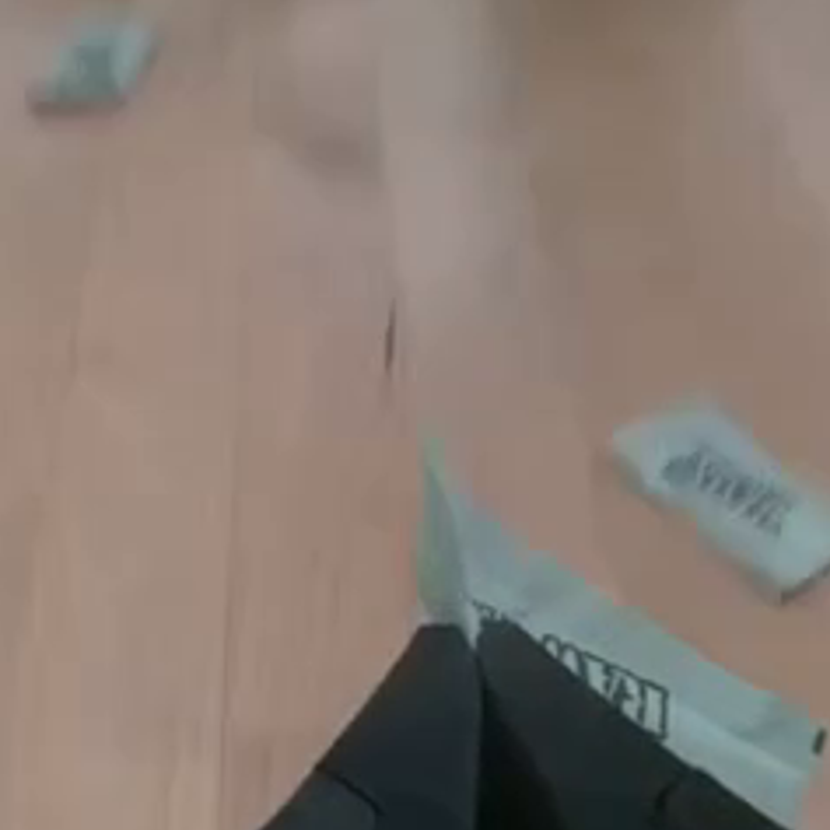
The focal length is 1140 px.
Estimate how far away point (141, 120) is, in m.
0.392
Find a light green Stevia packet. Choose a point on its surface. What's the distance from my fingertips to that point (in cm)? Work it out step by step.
Where the fingertips would meet: at (469, 702), depth: about 10.9 cm
Light green Stevia packet: at (775, 523), depth: about 28.5 cm
Forward = object depth - fingertip depth = 28.5 - 10.9 = 17.6 cm
Right of the fingertips: about 9.4 cm
Down from the fingertips: about -1.5 cm
Total distance = sqrt(forward^2 + right^2 + down^2) = sqrt(17.6^2 + 9.4^2 + (-1.5)^2) = 20.0 cm
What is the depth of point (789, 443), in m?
0.306
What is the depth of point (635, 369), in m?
0.321
